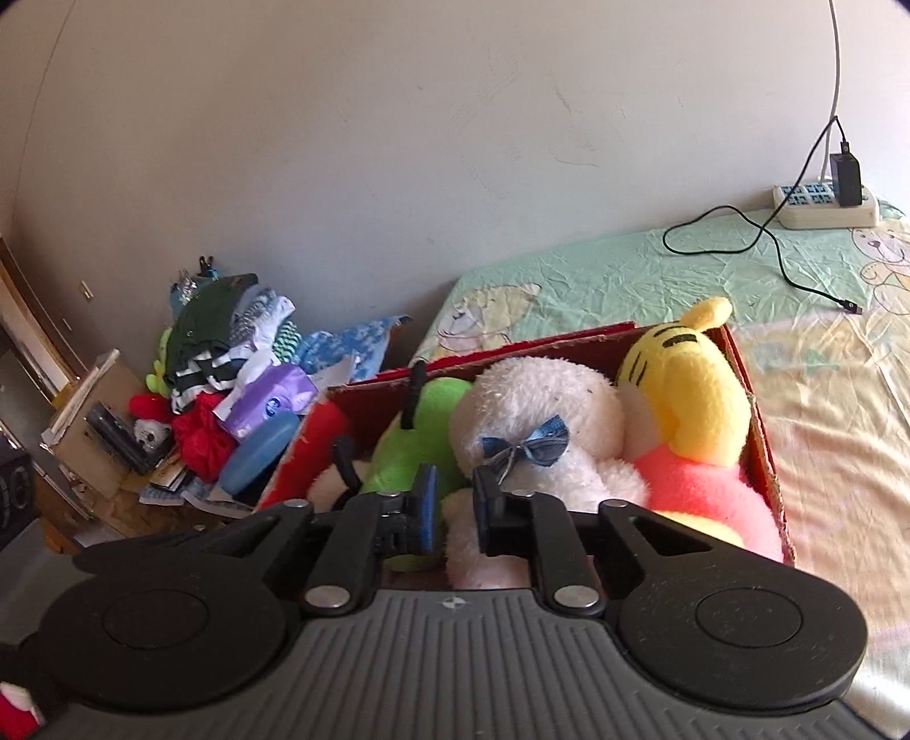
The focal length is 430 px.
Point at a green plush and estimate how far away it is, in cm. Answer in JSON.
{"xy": [402, 448], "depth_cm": 22.5}
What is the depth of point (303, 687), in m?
0.04
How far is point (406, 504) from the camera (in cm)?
10.0
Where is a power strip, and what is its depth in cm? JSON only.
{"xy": [803, 209], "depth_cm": 39.4}
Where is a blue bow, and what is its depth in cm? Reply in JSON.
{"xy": [545, 445], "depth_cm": 15.9}
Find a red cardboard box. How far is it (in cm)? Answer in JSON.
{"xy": [362, 409], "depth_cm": 33.3}
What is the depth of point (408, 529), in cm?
9.5
